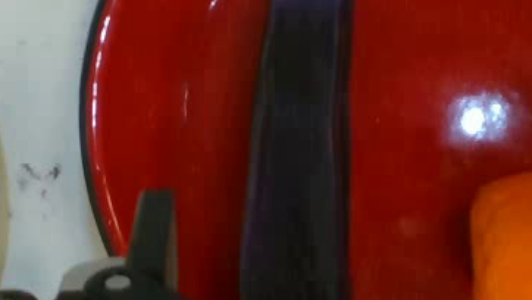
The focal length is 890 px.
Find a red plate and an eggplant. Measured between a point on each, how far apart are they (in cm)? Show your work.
Red plate: at (175, 87), depth ≈ 35.0 cm
Eggplant: at (300, 146), depth ≈ 30.6 cm
Gap across the image ≈ 4.8 cm
Depth gap = 35.0 - 30.6 = 4.4 cm
Total distance = sqrt(gap across the image^2 + depth gap^2) = sqrt(4.8^2 + 4.4^2) = 6.5 cm
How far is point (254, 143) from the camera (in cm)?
31.1
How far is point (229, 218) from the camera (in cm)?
34.6
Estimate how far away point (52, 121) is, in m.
0.361
